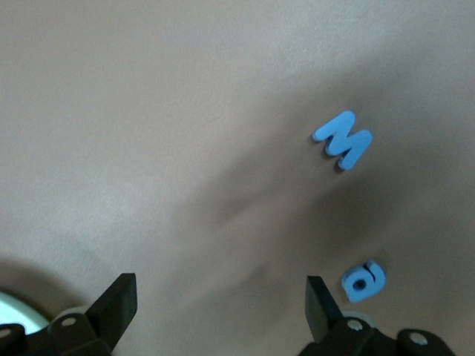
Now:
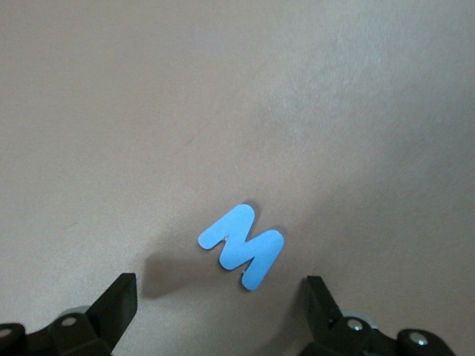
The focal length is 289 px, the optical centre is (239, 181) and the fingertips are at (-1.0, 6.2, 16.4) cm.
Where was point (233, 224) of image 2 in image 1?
[340, 124]
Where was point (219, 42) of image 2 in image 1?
out of view
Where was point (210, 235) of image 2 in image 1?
[322, 132]
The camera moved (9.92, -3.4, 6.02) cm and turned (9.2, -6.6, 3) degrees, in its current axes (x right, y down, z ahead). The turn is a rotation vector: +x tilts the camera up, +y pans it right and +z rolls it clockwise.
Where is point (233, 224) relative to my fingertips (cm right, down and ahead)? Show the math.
Match in image 1: (340, 124)
Lens distortion: small
With the camera's turn undone = (340, 124) rotated by (-9.2, 6.6, -3) degrees = (375, 163)
Disparity in x = 375 - 233 = 142 px
Pixels from centre = 375 - 239 = 136 px
Depth = (focal length · move right - pixels from centre · move ahead) / disparity = (289 · 9.92 - 136 · 6.02) / 142 = (2866.88 - 818.72) / 142 = 2048.16 / 142 = 14.4 cm
Right of the camera = (x - centre x) · depth / focal length = (233 - 239) · 14.4 / 289 = -0.3 cm
Down from the camera = (y - centre y) · depth / focal length = (224 - 181) · 14.4 / 289 = 2.1 cm
From the fingertips = (right, down, depth) - fingertips = (-0.3, 2.1, 14.4) - (-1.0, 6.2, 16.4) = (0.7, -4.1, -2.0) cm
Between the fingers? no
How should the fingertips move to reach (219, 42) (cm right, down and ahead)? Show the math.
Match in image 1: out of view, so can't triangulate
Depth ≈ 15.8 cm
Right of the camera = (x - centre x) · depth / focal length = (219 - 239) · 15.8 / 289 = -1.1 cm
Down from the camera = (y - centre y) · depth / focal length = (42 - 181) · 15.8 / 289 = -7.6 cm
From the fingertips = (right, down, depth) - fingertips = (-1.1, -7.6, 15.8) - (-1.0, 6.2, 16.4) = (-0.1, -13.8, -0.6) cm
Between the fingers? no
